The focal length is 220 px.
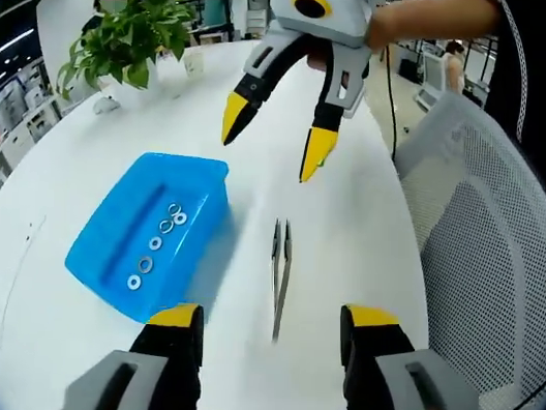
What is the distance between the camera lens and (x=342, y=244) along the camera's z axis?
0.708 feet

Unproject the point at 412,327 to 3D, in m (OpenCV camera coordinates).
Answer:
(0.134, 0.116, 0.153)

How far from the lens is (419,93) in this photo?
1.402m

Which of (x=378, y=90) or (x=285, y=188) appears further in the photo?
(x=378, y=90)

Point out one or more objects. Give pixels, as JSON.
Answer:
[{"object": "white mesh chair", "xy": [483, 228]}]

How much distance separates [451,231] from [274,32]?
0.303 meters

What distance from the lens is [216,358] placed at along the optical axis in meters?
0.142

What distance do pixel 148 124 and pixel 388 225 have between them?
47.7 cm

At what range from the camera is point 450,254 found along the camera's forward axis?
205 millimetres

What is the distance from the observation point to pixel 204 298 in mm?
177

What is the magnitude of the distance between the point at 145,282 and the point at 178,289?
0.050 metres

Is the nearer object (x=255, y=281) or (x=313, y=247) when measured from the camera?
(x=255, y=281)

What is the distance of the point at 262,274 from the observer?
195 millimetres

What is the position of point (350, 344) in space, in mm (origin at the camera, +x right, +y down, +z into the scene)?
(32, 57, 72)

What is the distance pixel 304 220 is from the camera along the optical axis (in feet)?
0.777

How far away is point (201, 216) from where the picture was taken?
0.184m

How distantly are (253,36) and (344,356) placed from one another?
6.995m

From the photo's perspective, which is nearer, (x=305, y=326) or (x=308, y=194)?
(x=305, y=326)
